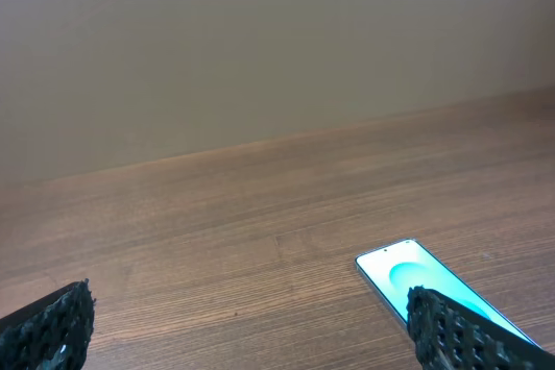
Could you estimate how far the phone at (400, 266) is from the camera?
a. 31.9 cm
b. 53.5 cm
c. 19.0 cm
a
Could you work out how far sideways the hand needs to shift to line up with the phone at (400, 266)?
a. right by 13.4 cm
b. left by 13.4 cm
a
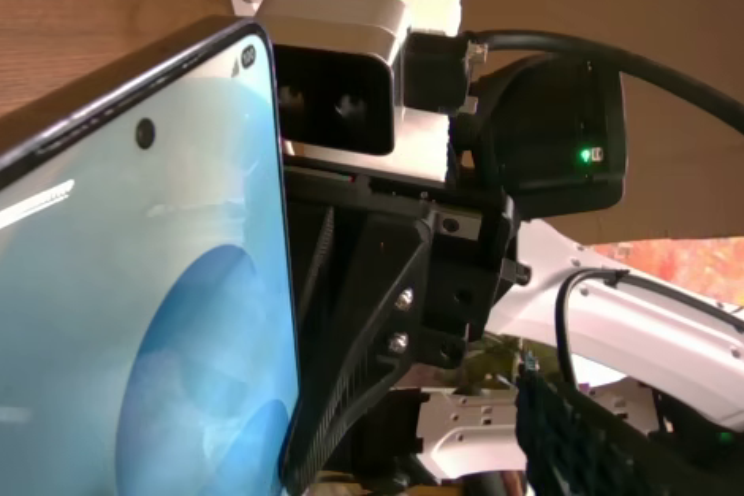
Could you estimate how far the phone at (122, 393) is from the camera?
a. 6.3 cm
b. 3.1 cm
a
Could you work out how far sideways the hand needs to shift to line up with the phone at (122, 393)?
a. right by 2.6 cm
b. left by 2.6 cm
b
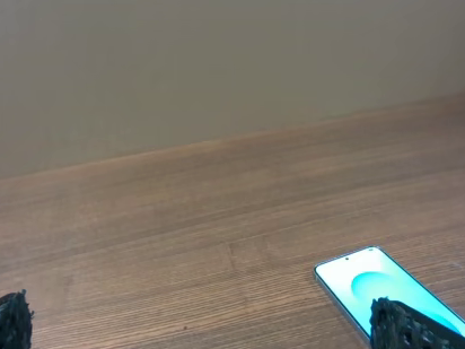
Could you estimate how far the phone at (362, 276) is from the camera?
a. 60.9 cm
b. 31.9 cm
b
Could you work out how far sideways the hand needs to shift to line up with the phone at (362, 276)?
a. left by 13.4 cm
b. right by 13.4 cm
b
